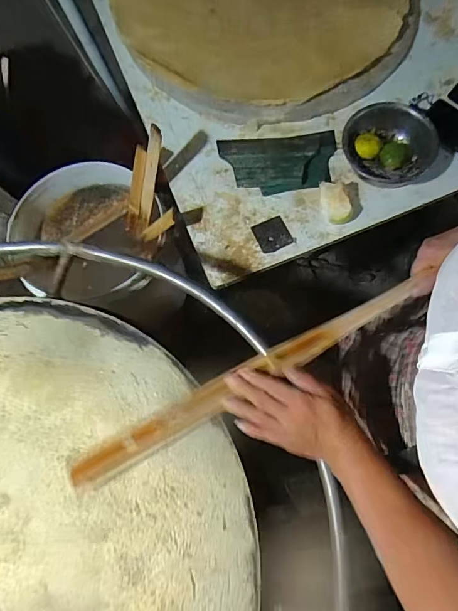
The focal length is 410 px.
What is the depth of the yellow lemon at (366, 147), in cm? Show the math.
Endpoints: (354, 144), (382, 144)
Real span ≈ 5.3 cm
Span in pixels = 382 - 354 = 28 px
Distance from the camera = focal length * real span / span in pixels = 410 * 5.3 / 28 = 77.6 cm
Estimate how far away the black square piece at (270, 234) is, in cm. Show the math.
Endpoints: (257, 242), (287, 227)
Real span ≈ 6.1 cm
Span in pixels = sqrt((287 - 257)^2 + (242 - 227)^2) = 34 px
Distance from the camera = focal length * real span / span in pixels = 410 * 6.1 / 34 = 73.6 cm
